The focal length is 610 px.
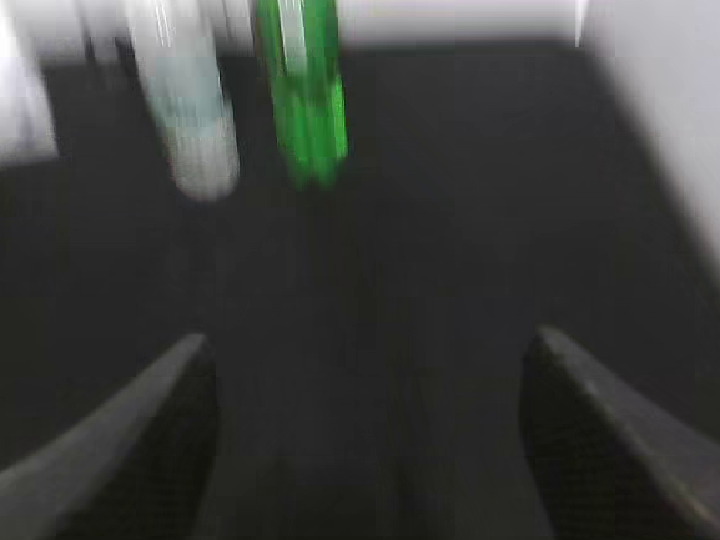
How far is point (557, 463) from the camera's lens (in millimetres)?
102

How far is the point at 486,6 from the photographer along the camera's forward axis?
2.328ft

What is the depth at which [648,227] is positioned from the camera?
0.467 m

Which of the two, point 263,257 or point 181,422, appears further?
point 263,257

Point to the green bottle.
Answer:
(303, 82)

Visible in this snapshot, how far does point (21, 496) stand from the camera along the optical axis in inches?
2.74

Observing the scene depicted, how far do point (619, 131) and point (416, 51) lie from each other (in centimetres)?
24.3

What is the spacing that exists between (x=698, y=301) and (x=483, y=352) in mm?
157

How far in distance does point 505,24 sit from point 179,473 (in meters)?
0.706

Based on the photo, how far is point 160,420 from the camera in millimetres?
89

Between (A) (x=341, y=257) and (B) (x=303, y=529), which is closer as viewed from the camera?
(B) (x=303, y=529)

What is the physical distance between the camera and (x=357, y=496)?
1.147ft

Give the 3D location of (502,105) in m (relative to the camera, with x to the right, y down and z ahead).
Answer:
(0.138, -0.160, 0.588)

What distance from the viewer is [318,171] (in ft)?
1.767

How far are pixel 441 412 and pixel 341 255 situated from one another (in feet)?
0.491

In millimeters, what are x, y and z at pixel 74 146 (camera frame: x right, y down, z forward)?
(-267, -116, 582)

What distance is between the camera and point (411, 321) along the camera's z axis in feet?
1.396

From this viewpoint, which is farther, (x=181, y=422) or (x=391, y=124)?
(x=391, y=124)
